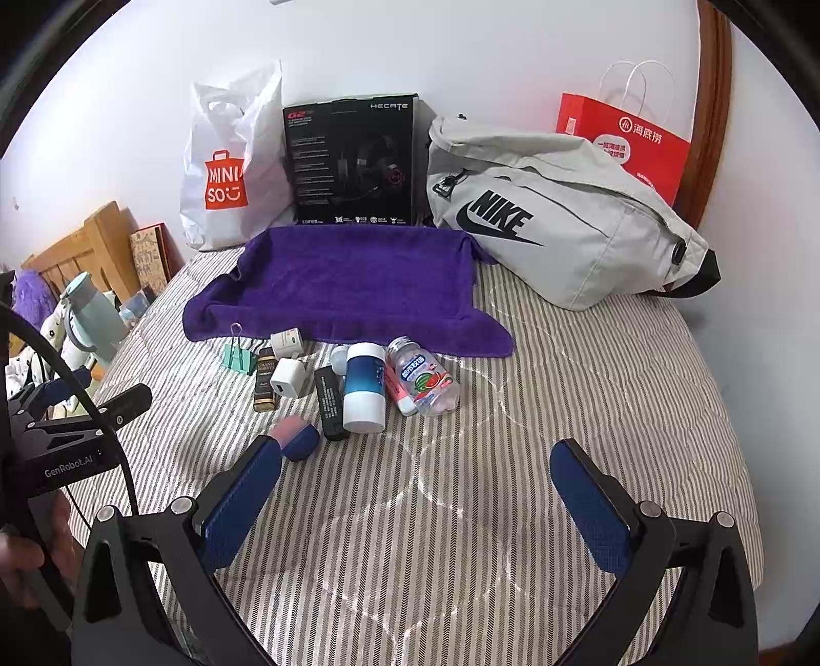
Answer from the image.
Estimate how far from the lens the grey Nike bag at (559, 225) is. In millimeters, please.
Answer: About 324 mm from the camera.
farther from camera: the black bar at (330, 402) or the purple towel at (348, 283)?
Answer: The purple towel, by depth.
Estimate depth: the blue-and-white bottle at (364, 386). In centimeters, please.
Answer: Close to 26 cm.
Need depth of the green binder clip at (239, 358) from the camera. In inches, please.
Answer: Looks like 12 in.
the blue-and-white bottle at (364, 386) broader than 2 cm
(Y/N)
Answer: Y
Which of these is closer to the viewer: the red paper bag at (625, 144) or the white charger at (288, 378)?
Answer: The white charger is closer to the camera.
